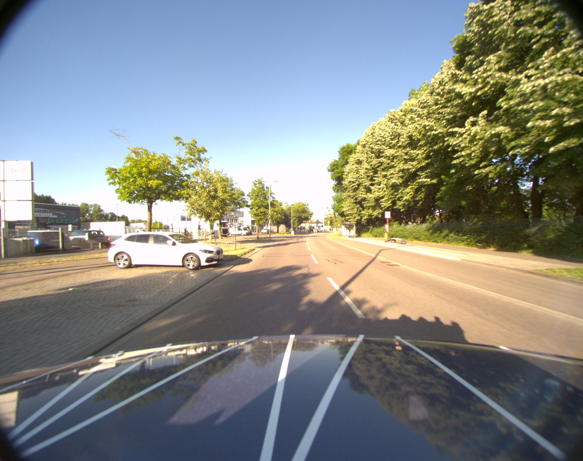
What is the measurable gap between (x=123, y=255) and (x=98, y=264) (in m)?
3.34

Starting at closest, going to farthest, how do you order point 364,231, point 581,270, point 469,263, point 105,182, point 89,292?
point 89,292
point 581,270
point 469,263
point 105,182
point 364,231

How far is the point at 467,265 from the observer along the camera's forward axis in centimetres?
882

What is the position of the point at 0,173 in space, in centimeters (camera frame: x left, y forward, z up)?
(1638, 1148, 332)

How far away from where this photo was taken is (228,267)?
921 cm

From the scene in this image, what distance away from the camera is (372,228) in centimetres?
3656

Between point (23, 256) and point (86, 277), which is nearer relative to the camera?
point (86, 277)

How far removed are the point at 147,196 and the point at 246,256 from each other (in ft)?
29.8

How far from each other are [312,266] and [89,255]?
14.1 m

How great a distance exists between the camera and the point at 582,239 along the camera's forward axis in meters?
8.79

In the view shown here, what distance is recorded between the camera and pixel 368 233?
114ft

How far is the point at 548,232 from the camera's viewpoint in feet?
32.4

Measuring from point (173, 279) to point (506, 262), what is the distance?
1313cm

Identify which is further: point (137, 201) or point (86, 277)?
point (137, 201)

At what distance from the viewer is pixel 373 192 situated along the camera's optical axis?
2855cm

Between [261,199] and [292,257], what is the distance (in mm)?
19312

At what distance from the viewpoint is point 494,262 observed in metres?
8.70

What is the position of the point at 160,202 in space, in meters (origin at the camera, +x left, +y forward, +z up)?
(11.74, 18.14, 2.72)

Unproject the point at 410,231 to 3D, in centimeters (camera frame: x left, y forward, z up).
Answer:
(-1256, 2189, 14)

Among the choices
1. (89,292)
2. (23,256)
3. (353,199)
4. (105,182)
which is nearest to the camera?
(89,292)

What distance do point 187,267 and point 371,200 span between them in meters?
25.9

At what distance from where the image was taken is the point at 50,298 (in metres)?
5.03

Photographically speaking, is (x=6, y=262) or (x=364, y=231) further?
(x=364, y=231)
